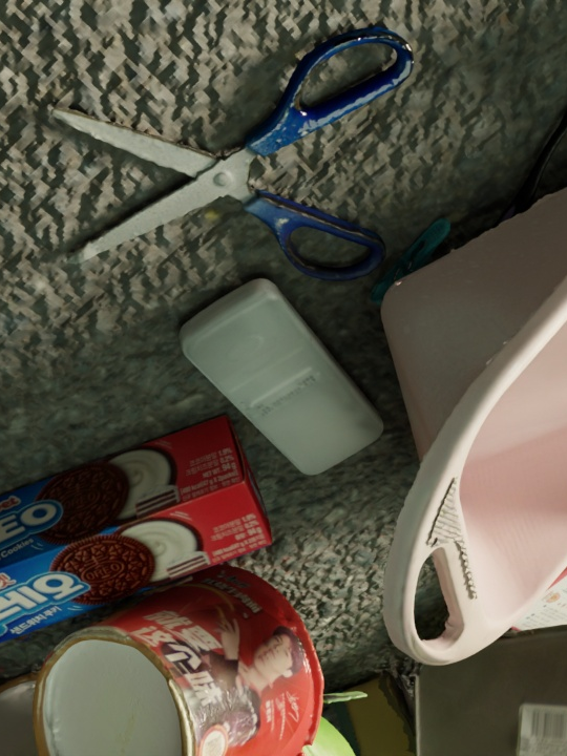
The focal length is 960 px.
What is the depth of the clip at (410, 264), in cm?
47.5
